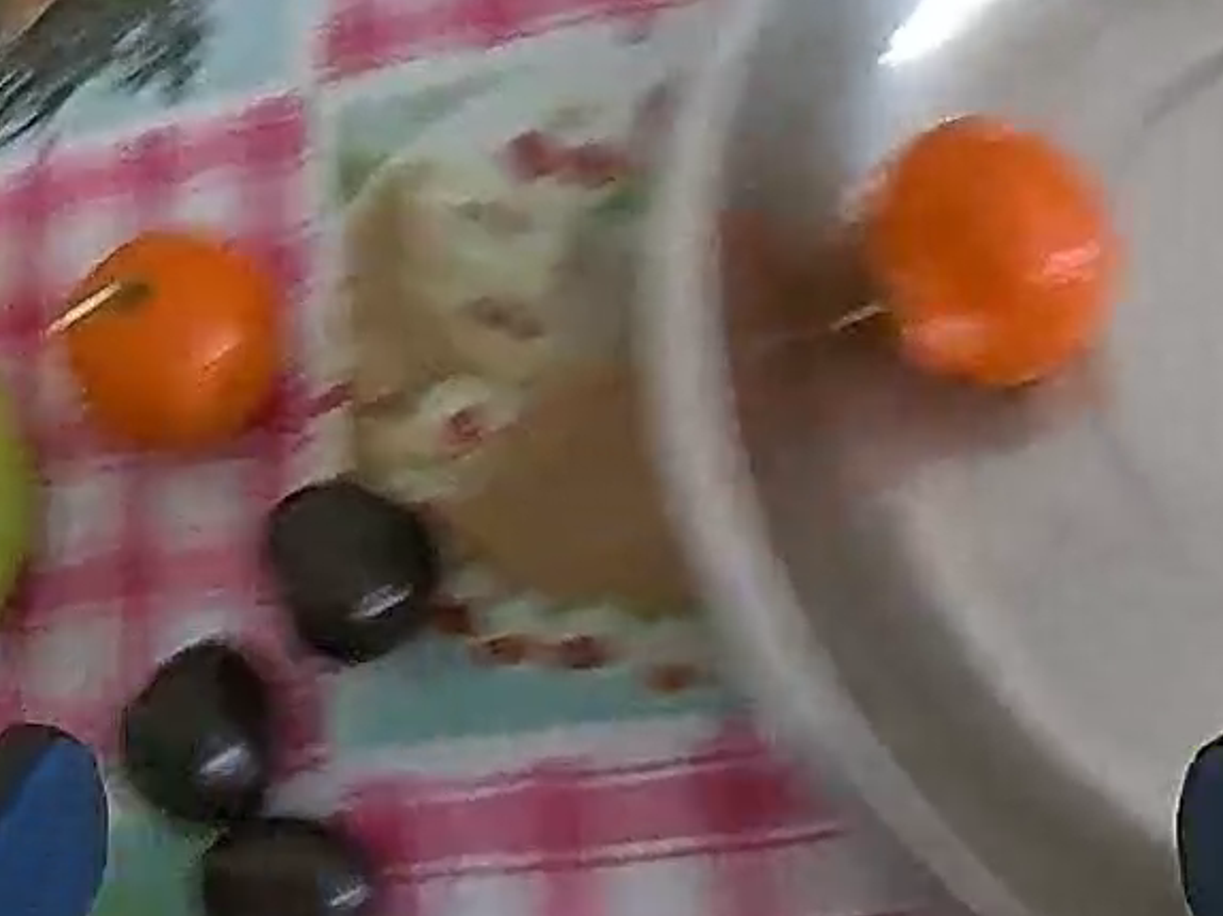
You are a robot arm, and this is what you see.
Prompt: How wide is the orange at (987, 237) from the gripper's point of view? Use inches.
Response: 1.3 inches or so.

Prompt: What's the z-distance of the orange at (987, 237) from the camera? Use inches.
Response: Its depth is about 6.5 inches.

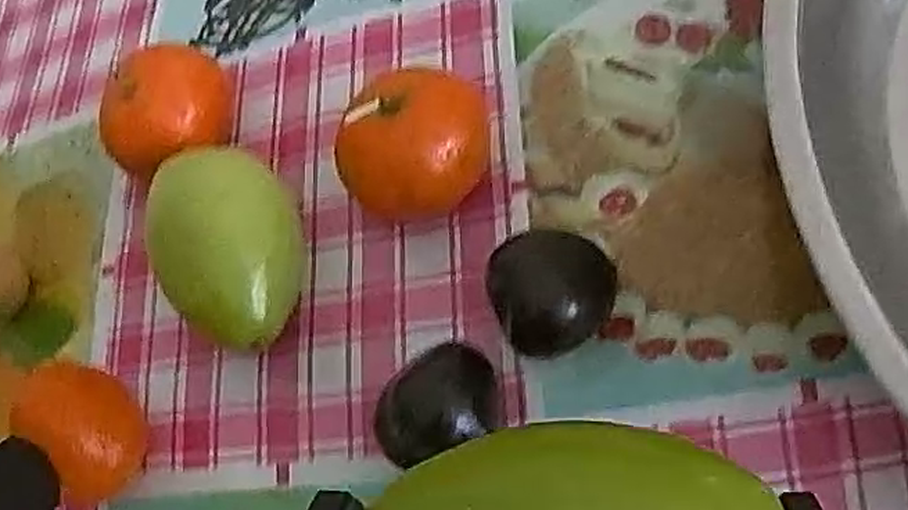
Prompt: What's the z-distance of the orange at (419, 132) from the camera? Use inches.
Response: Its depth is about 7.1 inches.

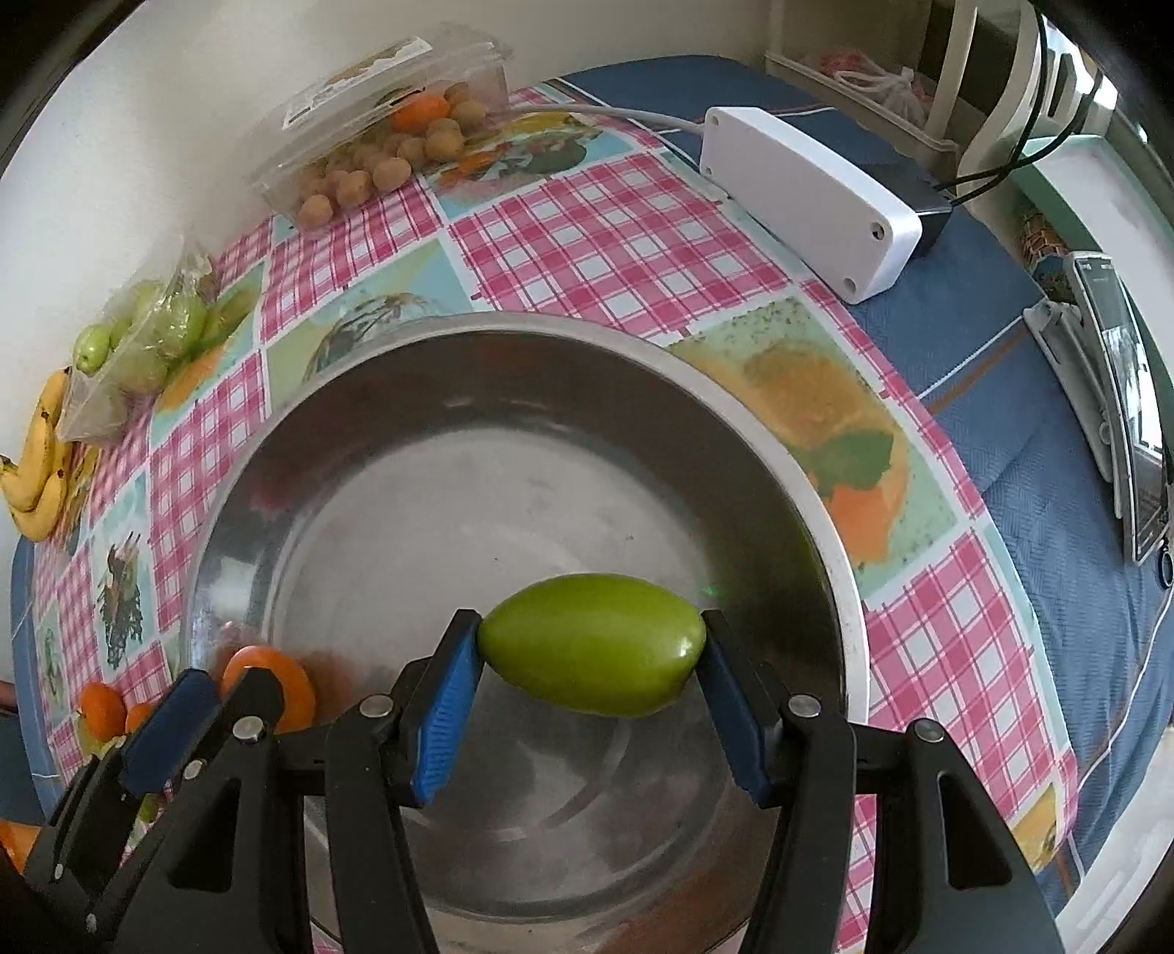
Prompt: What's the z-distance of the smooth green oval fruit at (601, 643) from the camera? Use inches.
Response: Its depth is about 3.7 inches.

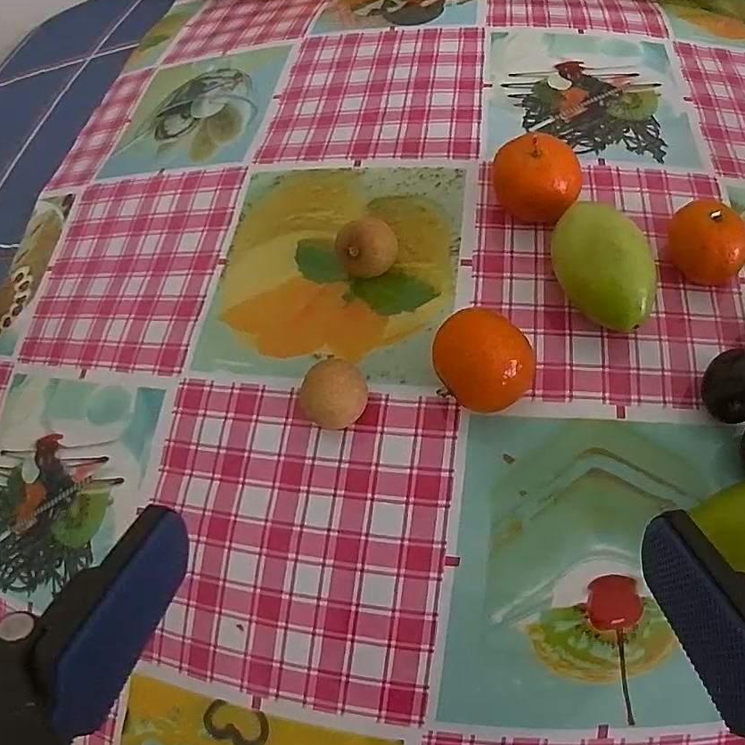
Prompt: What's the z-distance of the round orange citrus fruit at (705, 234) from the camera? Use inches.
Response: Its depth is about 7.5 inches.

